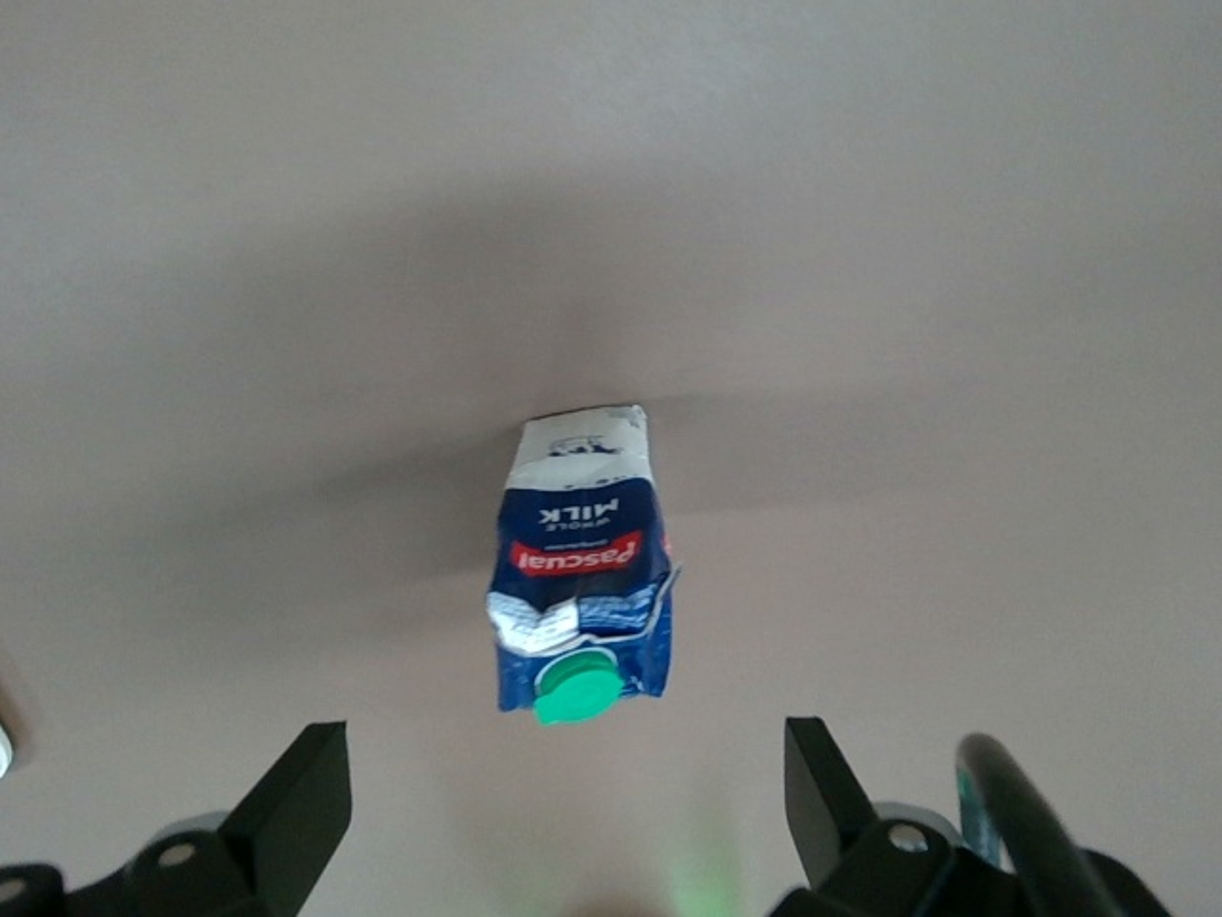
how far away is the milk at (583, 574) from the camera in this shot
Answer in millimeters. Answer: 288
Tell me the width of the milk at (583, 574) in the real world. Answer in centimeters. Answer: 7.1
